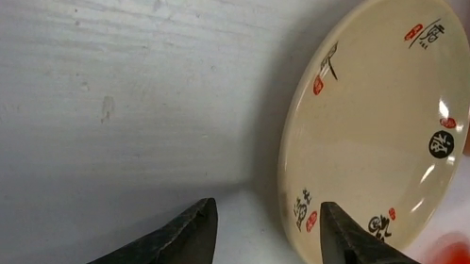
| lateral correction for the cream plate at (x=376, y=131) | right |
| remaining fingertip advance to the cream plate | 0.062 meters |
